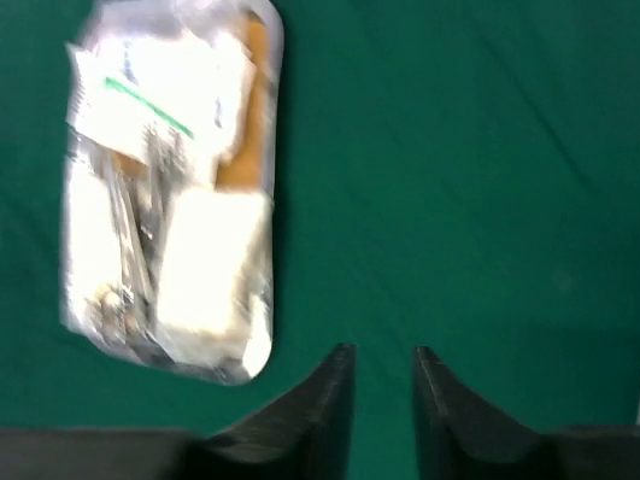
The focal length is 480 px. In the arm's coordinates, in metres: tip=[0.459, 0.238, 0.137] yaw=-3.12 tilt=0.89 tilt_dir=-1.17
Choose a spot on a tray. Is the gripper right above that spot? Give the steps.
Tray: at (169, 204)
Spot straight below the gripper: (471, 308)
Error right in the picture: about -0.212 m
Error up in the picture: about 0.064 m
Picture right, in the arm's axes = (cos(yaw), sin(yaw)) = (cos(-3.12), sin(-3.12)) = (-1.000, -0.022)
Picture up, in the arm's axes = (-sin(yaw), cos(yaw)) = (0.022, -1.000)
Move = error right * picture right + error up * picture up = -0.212 * (-1.000, -0.022) + 0.064 * (0.022, -1.000) = (0.213, -0.059) m
New position = tip + move = (0.459, 0.238) + (0.213, -0.059) = (0.672, 0.179) m
Length of the move = sqrt(0.213^2 + (-0.059)^2) = 0.221 m
Lined up (within 0.02 m)? 0.221 >= 0.02, so no
